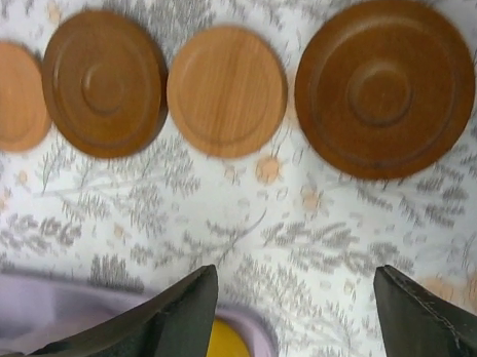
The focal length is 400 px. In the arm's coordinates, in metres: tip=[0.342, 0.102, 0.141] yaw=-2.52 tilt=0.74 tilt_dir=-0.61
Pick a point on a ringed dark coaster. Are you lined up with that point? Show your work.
Ringed dark coaster: pixel (383, 92)
Going straight down, the gripper lands at: (356, 215)
Error right in the picture ≈ 0.018 m
Error up in the picture ≈ 0.080 m
Picture right, in the arm's axes = (cos(yaw), sin(yaw)) = (cos(-2.52), sin(-2.52)) = (-0.813, -0.582)
Picture up, in the arm's axes = (-sin(yaw), cos(yaw)) = (0.582, -0.813)
Move = error right × picture right + error up × picture up = 0.018 × (-0.813, -0.582) + 0.080 × (0.582, -0.813) = (0.032, -0.076) m
Target = tip + move = (0.342, 0.102) + (0.032, -0.076) = (0.374, 0.026) m
Length of the move = √(0.032² + (-0.076)²) = 0.082 m
Lined up (within 0.02 m)? 0.082 ≥ 0.02, so no
